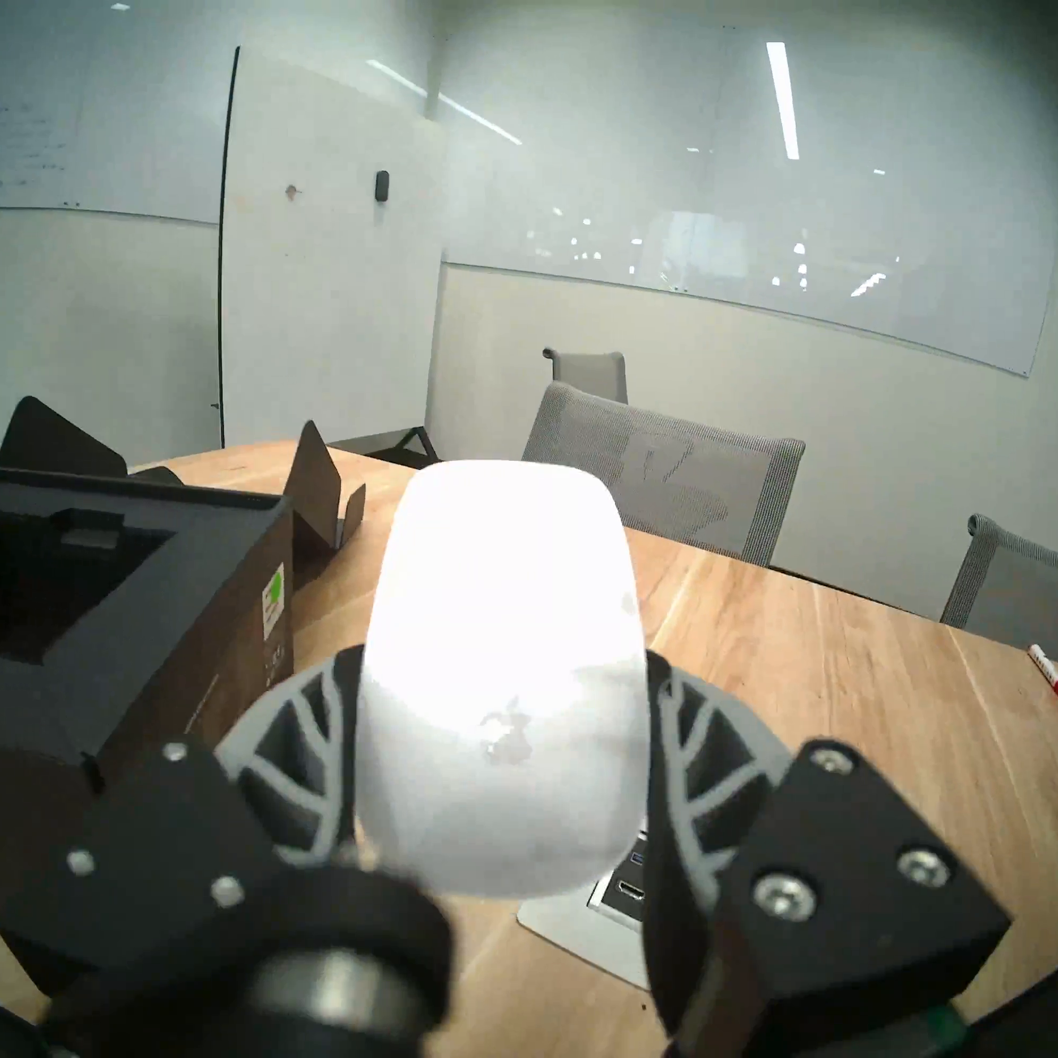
From the image, estimate how long the small white rounded mouse really is. Answer: 9.8 centimetres
Give your best guess for how wide the small white rounded mouse is. Answer: 5.6 centimetres
What's the depth to the small white rounded mouse? Answer: 9.6 centimetres
